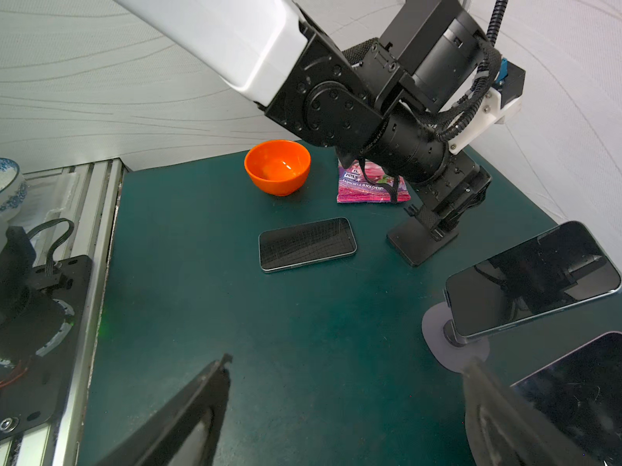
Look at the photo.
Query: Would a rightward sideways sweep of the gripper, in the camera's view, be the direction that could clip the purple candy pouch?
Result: yes
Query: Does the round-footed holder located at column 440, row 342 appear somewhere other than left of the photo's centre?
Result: yes
